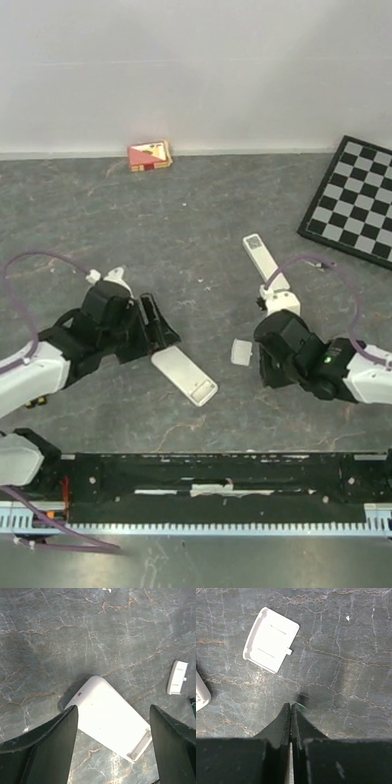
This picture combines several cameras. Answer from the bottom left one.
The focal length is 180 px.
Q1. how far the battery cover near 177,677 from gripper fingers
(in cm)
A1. 14.7 cm

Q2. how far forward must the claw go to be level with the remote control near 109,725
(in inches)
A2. 0.3 in

